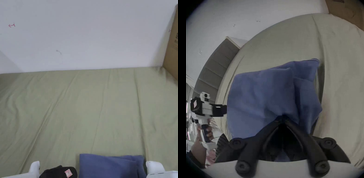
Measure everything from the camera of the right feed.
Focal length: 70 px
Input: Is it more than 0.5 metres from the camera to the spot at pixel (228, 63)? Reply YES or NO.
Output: YES
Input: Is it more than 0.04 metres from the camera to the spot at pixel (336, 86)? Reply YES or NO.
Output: YES
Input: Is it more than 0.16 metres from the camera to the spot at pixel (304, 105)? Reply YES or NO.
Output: NO
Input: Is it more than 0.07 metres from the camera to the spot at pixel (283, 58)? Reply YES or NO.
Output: YES
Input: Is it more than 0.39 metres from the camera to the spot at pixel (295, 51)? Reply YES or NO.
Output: NO
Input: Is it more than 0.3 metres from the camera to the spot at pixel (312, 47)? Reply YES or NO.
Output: NO
